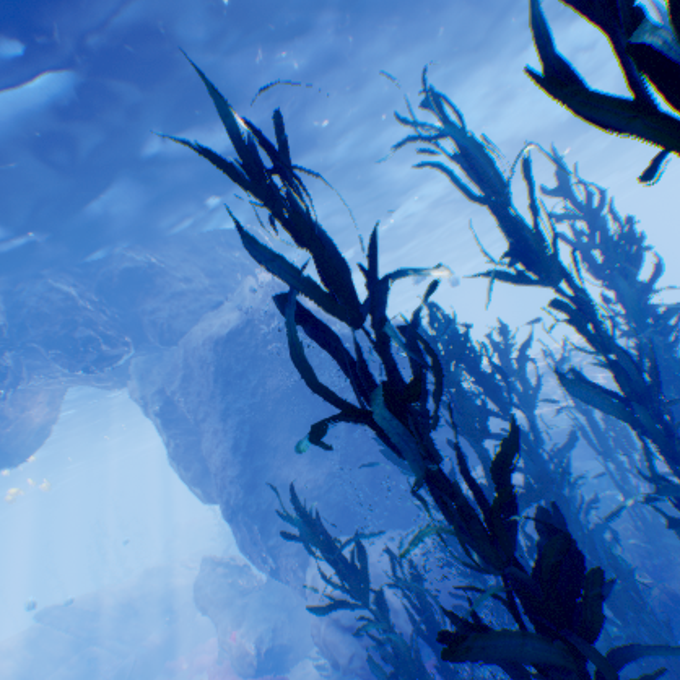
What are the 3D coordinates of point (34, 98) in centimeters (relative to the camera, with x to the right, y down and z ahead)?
(-488, -380, 824)

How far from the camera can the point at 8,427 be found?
1485 centimetres

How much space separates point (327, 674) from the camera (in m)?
12.3

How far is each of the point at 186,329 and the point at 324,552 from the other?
9.48 metres

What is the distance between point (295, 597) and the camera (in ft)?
52.0

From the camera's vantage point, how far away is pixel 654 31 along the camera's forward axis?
1826 mm

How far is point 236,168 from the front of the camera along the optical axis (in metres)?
2.77

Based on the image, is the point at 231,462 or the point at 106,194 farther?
the point at 231,462

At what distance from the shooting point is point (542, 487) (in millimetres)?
6557

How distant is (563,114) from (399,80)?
13020 millimetres

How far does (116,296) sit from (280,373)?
526cm

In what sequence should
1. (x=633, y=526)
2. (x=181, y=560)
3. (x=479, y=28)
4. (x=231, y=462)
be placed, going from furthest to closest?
(x=181, y=560) > (x=479, y=28) > (x=231, y=462) > (x=633, y=526)

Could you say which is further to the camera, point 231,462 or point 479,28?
point 479,28

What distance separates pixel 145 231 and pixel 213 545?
2508 centimetres

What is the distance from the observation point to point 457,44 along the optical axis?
13972mm

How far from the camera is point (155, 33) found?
27.9ft

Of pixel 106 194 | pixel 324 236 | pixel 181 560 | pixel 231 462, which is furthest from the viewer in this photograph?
pixel 181 560

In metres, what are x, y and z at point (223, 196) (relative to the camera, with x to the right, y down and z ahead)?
(-3.27, -3.87, 14.51)

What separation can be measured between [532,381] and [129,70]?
15302mm

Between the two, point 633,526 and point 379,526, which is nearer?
point 633,526

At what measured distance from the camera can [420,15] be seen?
39.4 feet

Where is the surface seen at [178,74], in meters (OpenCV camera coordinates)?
(-2.93, -4.66, 9.53)

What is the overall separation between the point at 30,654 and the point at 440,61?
29689mm
